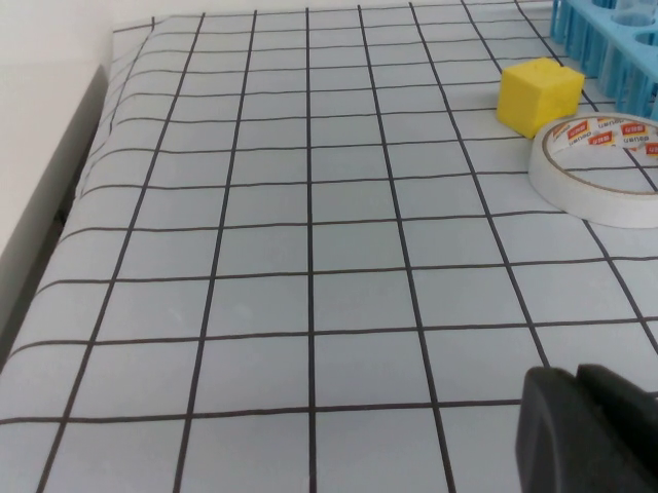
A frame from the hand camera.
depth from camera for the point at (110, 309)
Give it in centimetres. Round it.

The point at (110, 309) sits about 31 cm away.

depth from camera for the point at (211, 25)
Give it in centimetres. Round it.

The point at (211, 25) sits about 61 cm away.

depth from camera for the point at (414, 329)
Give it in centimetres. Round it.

The point at (414, 329) sits about 29 cm away.

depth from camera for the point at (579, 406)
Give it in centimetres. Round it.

The point at (579, 406) sits about 9 cm away.

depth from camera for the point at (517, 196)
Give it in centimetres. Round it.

The point at (517, 196) sits about 37 cm away.

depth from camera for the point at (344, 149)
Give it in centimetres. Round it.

The point at (344, 149) sits about 42 cm away.

